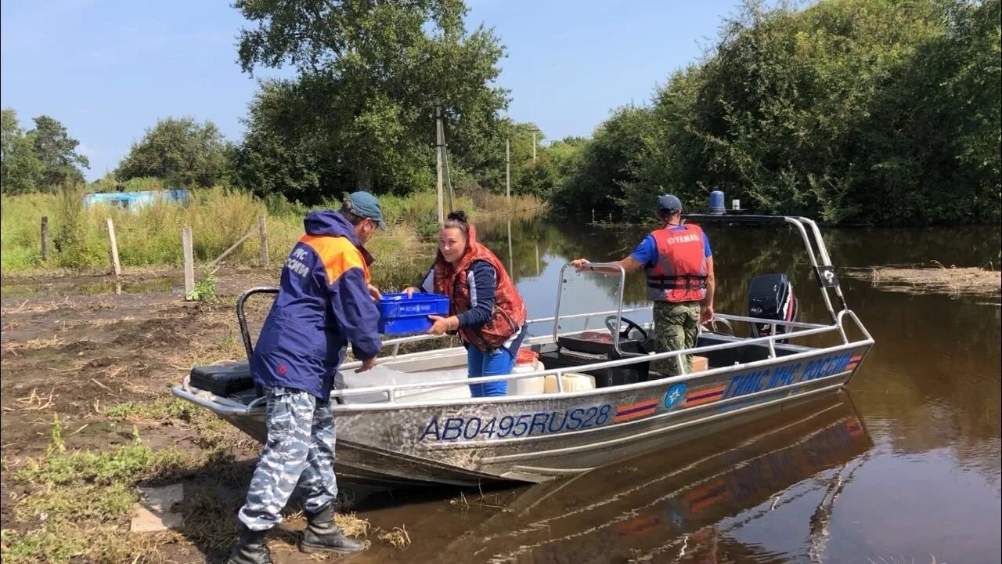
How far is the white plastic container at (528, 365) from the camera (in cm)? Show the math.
Edge pixels: (526, 347), (526, 395)
Physical span ~ 35.2 cm
Span in pixels = 395 - 347 = 48 px
Focal length ~ 690 px
Distance from the camera = focal length * physical span / span in pixels = 690 * 35.2 / 48 = 506.0 cm
